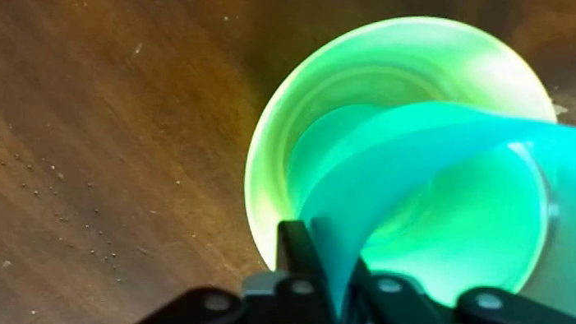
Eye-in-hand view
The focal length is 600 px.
How far does pixel 158,185 lie from the point of view of this shot?
Answer:
about 26.6 cm
How far from the camera would you say pixel 266,60 is?
Answer:
about 26.3 cm
What is the depth value of pixel 154,67?
Answer:
about 25.5 cm
Could you estimate how far pixel 76,205 is from the camera?
Answer:
about 26.1 cm
